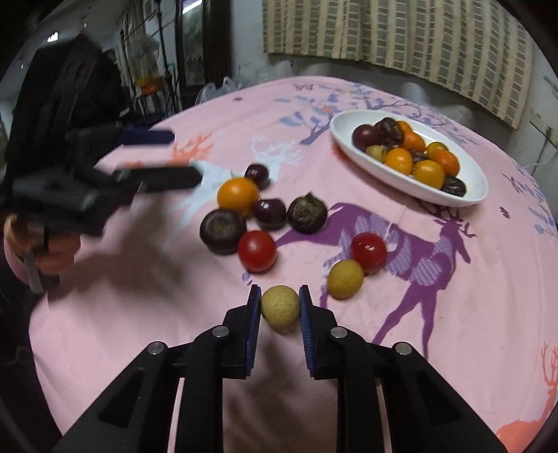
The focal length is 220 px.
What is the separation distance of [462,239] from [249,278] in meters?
0.23

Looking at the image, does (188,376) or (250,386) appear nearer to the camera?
(188,376)

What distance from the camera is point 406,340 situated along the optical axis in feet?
0.39

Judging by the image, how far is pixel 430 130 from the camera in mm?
292

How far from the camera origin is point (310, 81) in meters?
0.55

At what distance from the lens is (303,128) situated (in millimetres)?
325

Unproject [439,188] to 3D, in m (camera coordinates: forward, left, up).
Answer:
(0.191, -0.181, 0.056)

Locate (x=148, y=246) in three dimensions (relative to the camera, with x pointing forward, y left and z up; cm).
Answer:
(18.1, 12.8, -0.9)

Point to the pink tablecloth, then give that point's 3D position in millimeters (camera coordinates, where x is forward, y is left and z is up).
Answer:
(453, 314), at (125, -142, -63)

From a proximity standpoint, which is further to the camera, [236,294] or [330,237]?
[330,237]

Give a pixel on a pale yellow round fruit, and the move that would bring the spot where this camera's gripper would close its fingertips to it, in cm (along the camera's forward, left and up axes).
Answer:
[280, 306], offset (-2.6, 0.1, 0.2)

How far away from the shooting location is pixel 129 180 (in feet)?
0.28

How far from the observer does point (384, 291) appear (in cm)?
14.7

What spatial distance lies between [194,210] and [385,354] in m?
0.21

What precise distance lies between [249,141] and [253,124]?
0.07 meters

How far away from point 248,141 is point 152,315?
265mm

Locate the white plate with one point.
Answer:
(352, 141)

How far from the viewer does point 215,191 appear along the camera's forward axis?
0.750 ft

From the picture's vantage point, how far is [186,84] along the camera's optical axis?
1374mm

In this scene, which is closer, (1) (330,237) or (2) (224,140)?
(1) (330,237)
